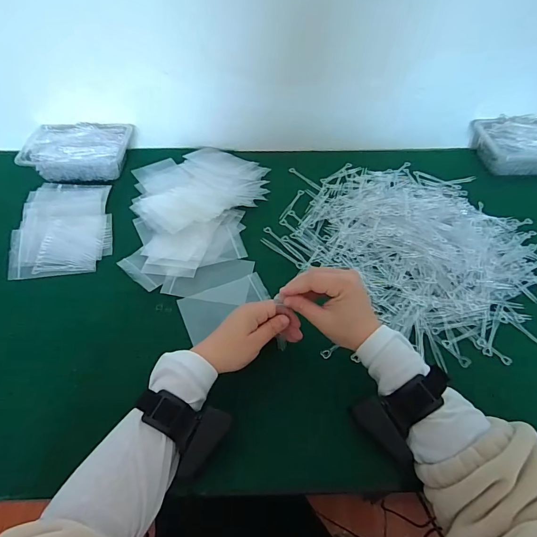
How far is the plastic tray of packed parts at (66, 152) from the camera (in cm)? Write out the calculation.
Endpoints: (16, 154), (125, 154)
True span ≈ 20.0 cm
Apparent span = 125 - 16 = 109 px
Focal length ≈ 370 px
Distance = focal length * true span / apparent span = 370 * 20.0 / 109 = 67.9 cm
